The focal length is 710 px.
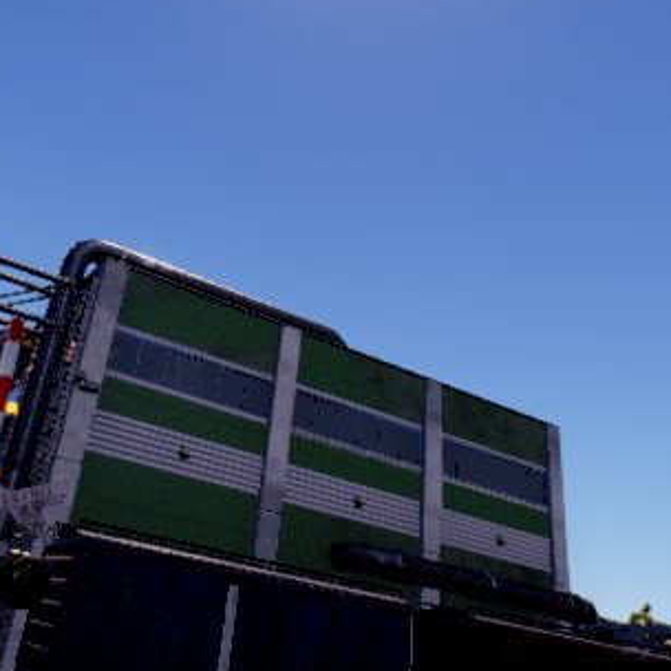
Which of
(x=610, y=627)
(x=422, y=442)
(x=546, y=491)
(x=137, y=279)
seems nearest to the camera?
(x=137, y=279)

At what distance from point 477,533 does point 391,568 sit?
6.83 metres

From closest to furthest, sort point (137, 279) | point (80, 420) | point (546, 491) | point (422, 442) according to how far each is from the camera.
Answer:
point (80, 420)
point (137, 279)
point (422, 442)
point (546, 491)

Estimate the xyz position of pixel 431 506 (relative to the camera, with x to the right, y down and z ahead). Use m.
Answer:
(3.77, 7.26, 32.27)

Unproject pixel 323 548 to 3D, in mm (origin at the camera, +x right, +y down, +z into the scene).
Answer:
(-737, 8182, 28561)

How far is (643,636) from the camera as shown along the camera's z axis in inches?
3374

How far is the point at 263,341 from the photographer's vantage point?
96.0 ft

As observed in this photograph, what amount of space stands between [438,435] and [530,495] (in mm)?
6407

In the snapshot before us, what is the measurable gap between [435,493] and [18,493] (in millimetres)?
23787

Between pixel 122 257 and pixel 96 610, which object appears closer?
pixel 96 610

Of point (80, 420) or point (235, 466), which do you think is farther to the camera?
point (235, 466)

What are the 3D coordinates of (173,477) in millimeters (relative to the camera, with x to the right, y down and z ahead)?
(-5953, 5121, 25325)

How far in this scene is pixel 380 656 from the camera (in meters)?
22.7

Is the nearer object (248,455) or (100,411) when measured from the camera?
(100,411)

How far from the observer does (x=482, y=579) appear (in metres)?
31.1

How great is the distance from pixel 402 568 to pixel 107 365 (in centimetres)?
1356

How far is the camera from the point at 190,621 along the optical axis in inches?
758

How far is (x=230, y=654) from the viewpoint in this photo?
22.8m

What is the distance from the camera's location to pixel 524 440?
37.4m

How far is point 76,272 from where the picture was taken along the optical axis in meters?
25.5

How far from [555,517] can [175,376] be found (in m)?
20.5

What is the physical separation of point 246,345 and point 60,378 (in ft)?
49.2

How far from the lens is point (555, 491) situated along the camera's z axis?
37.5 m
